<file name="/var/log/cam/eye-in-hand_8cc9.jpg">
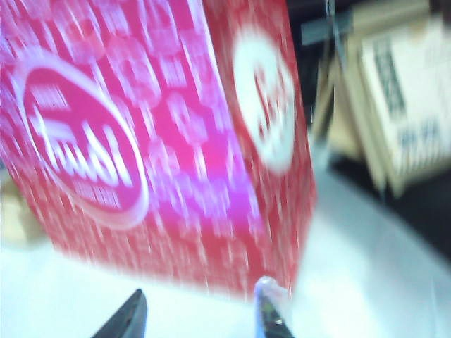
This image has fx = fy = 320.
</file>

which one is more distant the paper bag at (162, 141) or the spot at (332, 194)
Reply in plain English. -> That's the spot at (332, 194).
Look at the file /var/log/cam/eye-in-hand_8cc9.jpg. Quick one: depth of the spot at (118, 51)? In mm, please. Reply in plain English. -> The camera is 159 millimeters from the spot at (118, 51).
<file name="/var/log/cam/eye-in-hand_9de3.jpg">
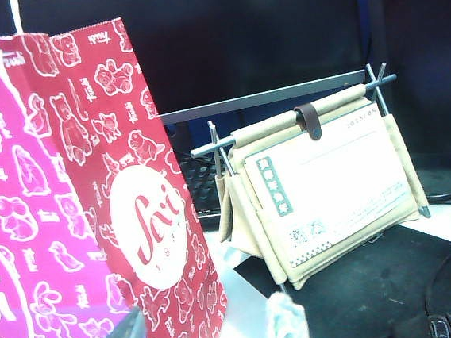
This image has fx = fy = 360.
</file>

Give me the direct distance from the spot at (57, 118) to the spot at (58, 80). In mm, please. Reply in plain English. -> It's about 20 millimeters.
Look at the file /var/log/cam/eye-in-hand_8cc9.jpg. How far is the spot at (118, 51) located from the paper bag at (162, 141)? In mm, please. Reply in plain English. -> About 50 millimeters apart.
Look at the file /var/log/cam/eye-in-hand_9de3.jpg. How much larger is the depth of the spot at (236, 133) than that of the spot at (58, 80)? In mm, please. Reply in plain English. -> Just about 159 millimeters.
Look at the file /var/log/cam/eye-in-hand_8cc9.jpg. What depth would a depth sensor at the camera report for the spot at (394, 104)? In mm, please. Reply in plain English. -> 270 millimeters from the camera.
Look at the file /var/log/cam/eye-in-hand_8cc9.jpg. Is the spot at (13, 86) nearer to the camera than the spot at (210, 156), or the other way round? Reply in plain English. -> Closer: the spot at (210, 156)
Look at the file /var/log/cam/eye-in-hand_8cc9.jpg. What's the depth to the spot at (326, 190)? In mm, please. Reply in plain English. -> Looks like 300 millimeters.
